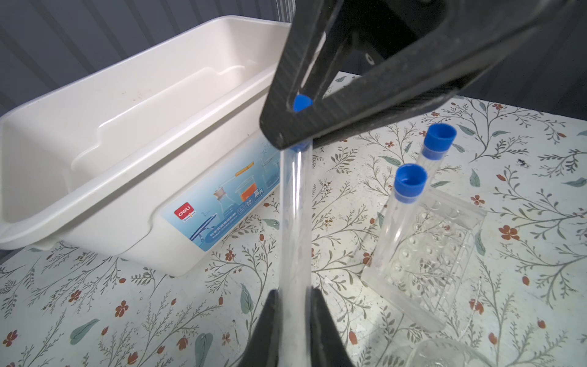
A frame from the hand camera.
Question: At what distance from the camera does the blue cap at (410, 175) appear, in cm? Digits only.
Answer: 12

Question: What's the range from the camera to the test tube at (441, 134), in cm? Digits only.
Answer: 13

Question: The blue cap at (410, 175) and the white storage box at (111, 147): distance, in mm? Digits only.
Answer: 388

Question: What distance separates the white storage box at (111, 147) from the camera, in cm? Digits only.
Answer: 30

